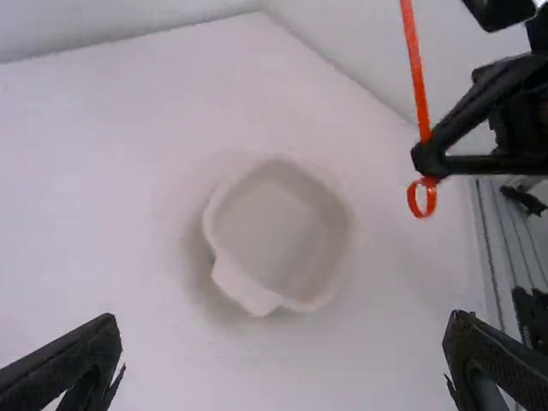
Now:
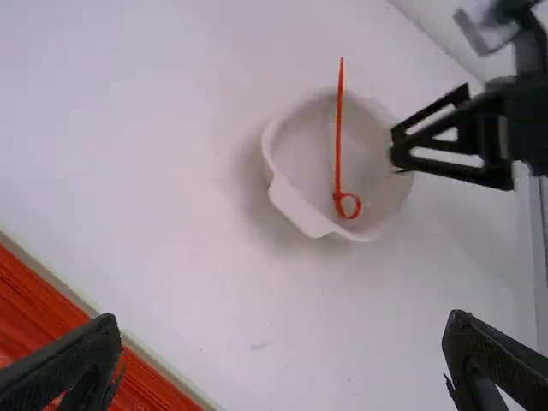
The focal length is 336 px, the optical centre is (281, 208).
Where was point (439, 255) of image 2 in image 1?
[387, 307]
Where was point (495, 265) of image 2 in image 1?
[441, 307]
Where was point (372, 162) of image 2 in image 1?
[314, 224]
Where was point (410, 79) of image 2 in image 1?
[344, 135]
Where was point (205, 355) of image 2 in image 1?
out of view
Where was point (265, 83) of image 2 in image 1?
[203, 160]
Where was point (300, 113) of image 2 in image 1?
[240, 186]
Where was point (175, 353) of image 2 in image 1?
out of view
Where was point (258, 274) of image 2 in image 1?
[205, 363]
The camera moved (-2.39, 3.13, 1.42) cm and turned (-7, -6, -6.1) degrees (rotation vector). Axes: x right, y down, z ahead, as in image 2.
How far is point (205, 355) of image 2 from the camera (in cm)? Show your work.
In image 1: out of view, so can't triangulate
Estimated depth ≈ 22.0 cm
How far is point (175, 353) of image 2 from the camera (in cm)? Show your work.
In image 1: out of view, so can't triangulate
Estimated depth ≈ 21.2 cm
